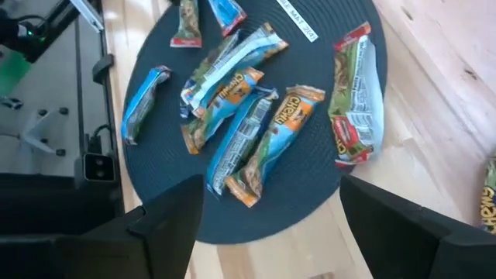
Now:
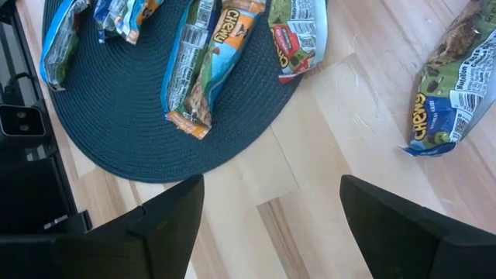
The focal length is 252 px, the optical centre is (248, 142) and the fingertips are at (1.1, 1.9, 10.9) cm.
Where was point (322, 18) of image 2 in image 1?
[378, 111]
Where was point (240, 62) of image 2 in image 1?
[297, 142]
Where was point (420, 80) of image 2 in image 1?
[486, 172]
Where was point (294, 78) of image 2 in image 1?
[352, 165]
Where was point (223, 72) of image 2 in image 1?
[278, 149]
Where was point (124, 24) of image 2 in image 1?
[193, 99]
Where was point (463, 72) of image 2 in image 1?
out of view
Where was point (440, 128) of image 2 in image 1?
out of view
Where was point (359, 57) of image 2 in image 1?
[417, 143]
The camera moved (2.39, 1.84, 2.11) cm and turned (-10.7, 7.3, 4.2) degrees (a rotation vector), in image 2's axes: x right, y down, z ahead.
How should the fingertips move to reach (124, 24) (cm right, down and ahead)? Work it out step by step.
Same point in image 1: (193, 99)
Lens distortion: small
Corrected for the turn = (193, 99) rotated by (10.7, -7.3, -4.2) degrees = (149, 51)
Parallax in y = 51 - 24 = 27 px
Pixels from centre = 51 - 142 = -91 px
Depth = (focal length * move down - pixels from centre * move ahead) / parallax = (252 * 1.84 - (-91) * 2.11) / 27 = (463.68 - (-192.01)) / 27 = 655.69 / 27 = 24.3 cm
Right of the camera ≈ -12.1 cm
Down from the camera ≈ -11.5 cm
From the fingertips = (right, down, depth) - fingertips = (-12.1, -11.5, 24.3) - (1.1, 1.9, 10.9) = (-13.2, -13.4, 13.4) cm
Between the fingers? no
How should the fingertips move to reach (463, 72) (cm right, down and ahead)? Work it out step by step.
Same point in image 1: out of view, so can't triangulate
Depth ≈ 15.6 cm
Right of the camera = (x - centre x) * depth / focal length = (463 - 248) * 15.6 / 252 = 13.3 cm
Down from the camera = (y - centre y) * depth / focal length = (72 - 142) * 15.6 / 252 = -4.3 cm
From the fingertips = (right, down, depth) - fingertips = (13.3, -4.3, 15.6) - (1.1, 1.9, 10.9) = (12.2, -6.2, 4.7) cm
Between the fingers? no
